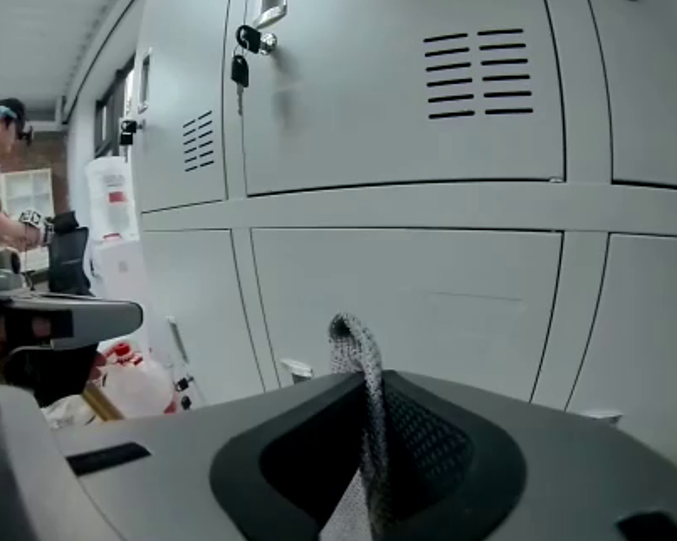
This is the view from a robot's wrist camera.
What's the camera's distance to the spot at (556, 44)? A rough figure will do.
3 in
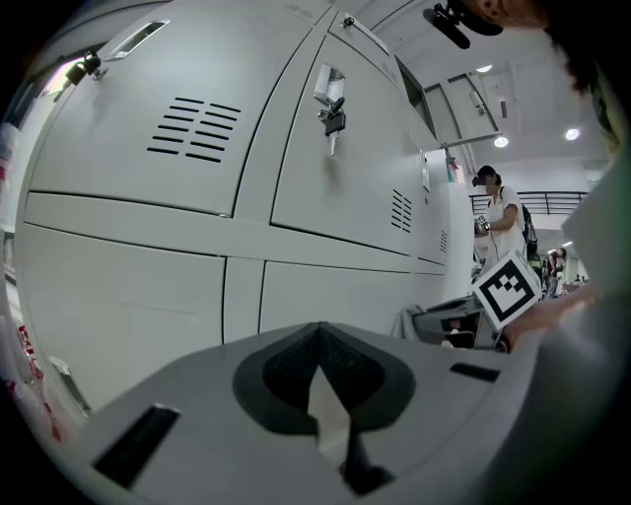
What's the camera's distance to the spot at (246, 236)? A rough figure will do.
4 in
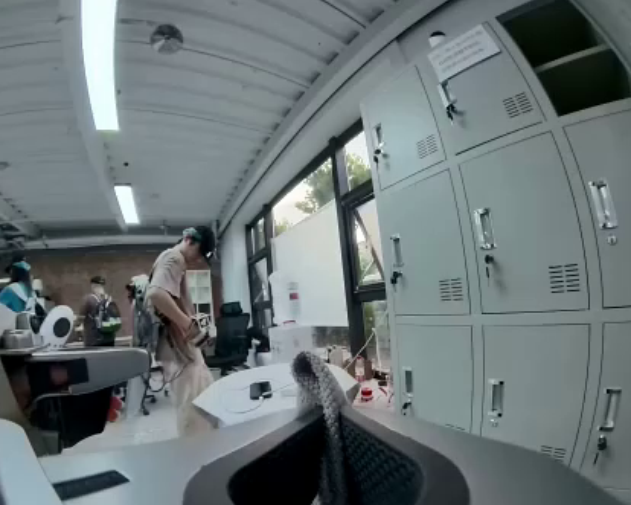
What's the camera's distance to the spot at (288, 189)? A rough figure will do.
124 in
